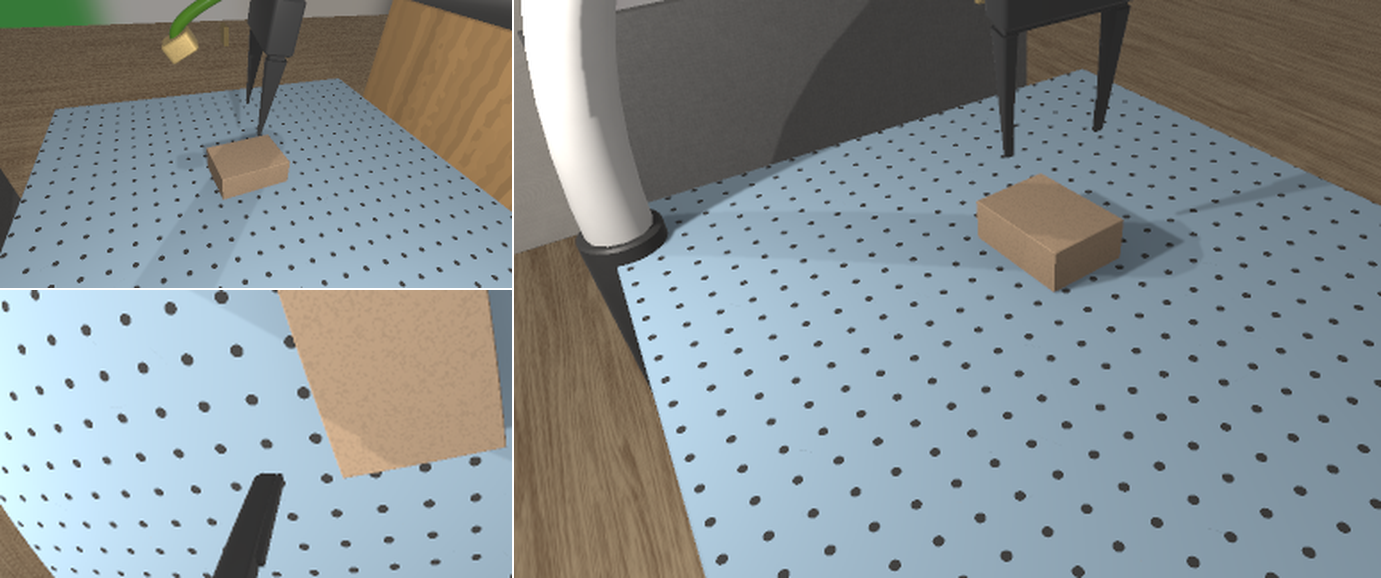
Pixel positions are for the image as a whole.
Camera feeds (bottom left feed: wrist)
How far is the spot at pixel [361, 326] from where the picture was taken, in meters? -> About 0.177 meters
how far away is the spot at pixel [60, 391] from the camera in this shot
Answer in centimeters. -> About 29.7 centimeters
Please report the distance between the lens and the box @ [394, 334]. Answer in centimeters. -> About 17.5 centimeters
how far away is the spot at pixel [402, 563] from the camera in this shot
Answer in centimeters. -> About 31.6 centimeters
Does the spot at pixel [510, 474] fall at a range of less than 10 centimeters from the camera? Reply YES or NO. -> NO
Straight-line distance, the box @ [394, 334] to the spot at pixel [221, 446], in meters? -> About 0.146 meters
